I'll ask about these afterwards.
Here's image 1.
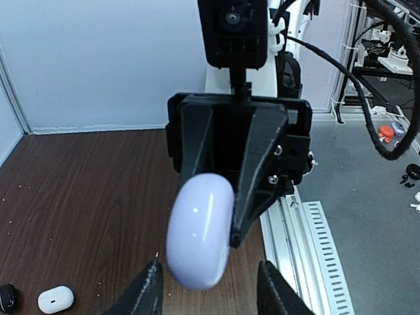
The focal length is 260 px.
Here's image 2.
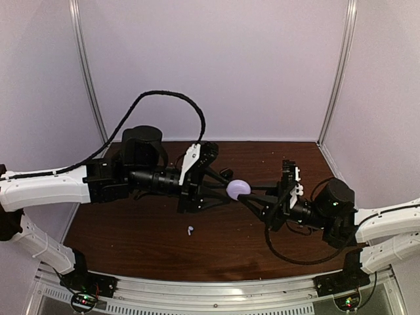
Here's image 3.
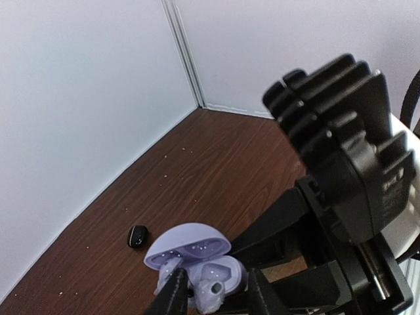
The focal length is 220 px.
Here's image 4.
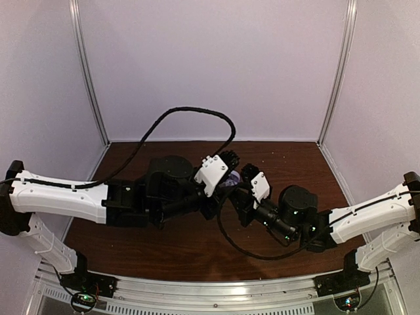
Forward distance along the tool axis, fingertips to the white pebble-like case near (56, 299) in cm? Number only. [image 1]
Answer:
10.6
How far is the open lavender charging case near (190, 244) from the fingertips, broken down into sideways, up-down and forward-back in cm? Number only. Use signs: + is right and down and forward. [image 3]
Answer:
[-1.3, -1.0, 1.3]
